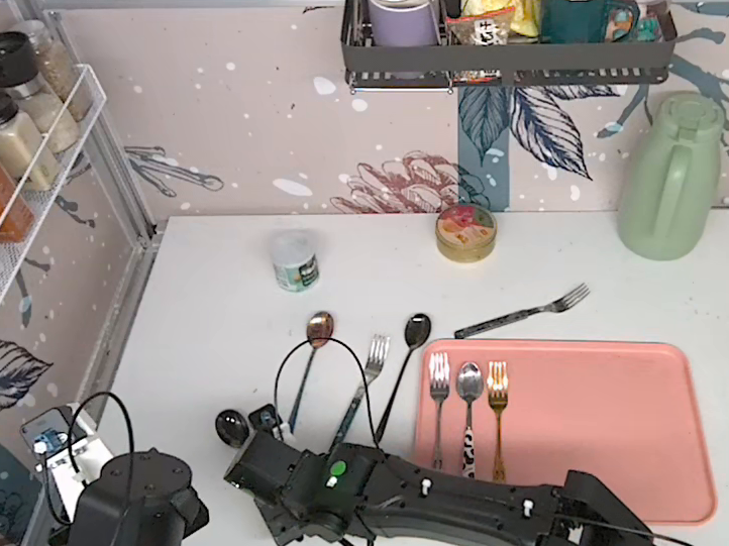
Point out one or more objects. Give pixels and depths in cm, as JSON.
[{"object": "beige spice jar", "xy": [6, 136], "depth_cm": 76.8}, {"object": "small white jar", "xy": [294, 253], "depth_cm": 111.1}, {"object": "dark grey fork", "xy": [567, 301], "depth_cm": 112.3}, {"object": "green plastic jug", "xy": [665, 200], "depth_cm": 102.8}, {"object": "copper spoon blue handle", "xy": [319, 328], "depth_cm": 108.2}, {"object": "large black-lid spice jar", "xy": [7, 59], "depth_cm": 79.6}]
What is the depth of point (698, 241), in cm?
119.1
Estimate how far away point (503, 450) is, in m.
0.963
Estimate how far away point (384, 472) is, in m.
0.674
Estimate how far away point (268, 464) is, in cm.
71.1
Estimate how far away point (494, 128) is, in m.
1.178
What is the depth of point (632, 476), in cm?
93.7
